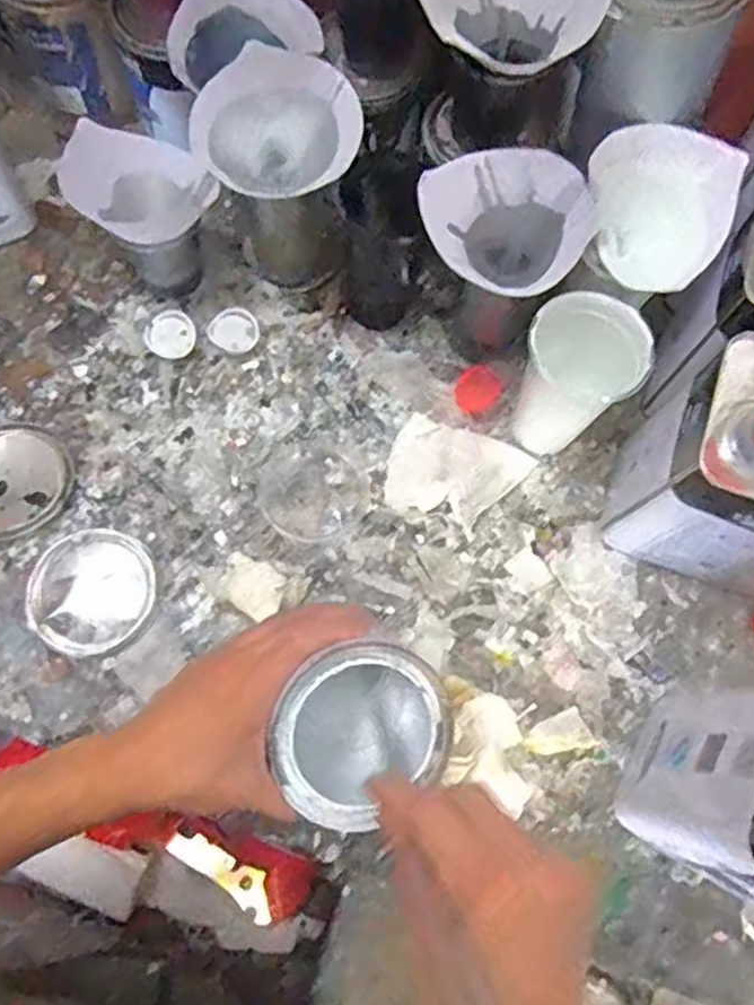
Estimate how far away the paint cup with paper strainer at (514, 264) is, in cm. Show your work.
Edges: (500, 148), (500, 353)
Real size ~ 16.4 cm
Apparent size = 353 - 148 = 205 px
Focal length ~ 760 px
Depth = focal length * real size / apparent size = 760 * 16.4 / 205 = 60.8 cm
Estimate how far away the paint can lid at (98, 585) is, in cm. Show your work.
Edges: (24, 593), (157, 593)
Real size ~ 10.3 cm
Apparent size = 157 - 24 = 133 px
Depth = focal length * real size / apparent size = 760 * 10.3 / 133 = 58.9 cm
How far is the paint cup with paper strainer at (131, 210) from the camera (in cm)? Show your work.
Edges: (66, 143), (200, 279)
Real size ~ 16.3 cm
Apparent size = sqrt((200 - 66)**2 + (279 - 143)**2) = 191 px
Depth = focal length * real size / apparent size = 760 * 16.3 / 191 = 64.9 cm
